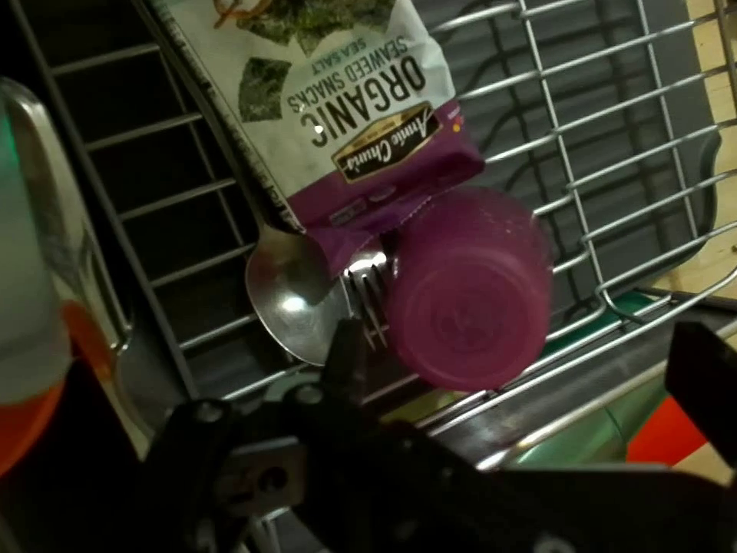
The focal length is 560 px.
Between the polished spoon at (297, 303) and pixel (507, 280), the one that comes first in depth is pixel (507, 280).
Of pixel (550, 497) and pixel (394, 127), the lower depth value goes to pixel (550, 497).
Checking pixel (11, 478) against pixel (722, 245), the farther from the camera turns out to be pixel (722, 245).
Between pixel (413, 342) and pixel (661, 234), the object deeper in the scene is pixel (661, 234).
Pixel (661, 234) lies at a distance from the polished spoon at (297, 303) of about 243 mm.
